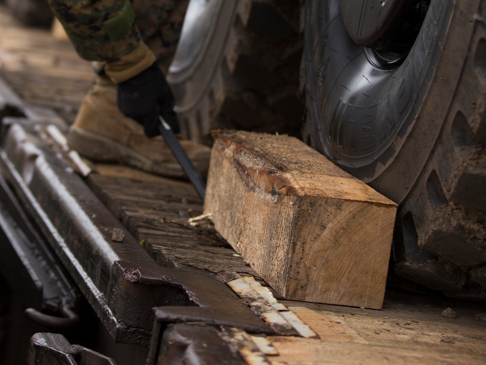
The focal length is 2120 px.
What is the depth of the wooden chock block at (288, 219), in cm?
301.7
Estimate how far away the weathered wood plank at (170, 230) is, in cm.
342.8
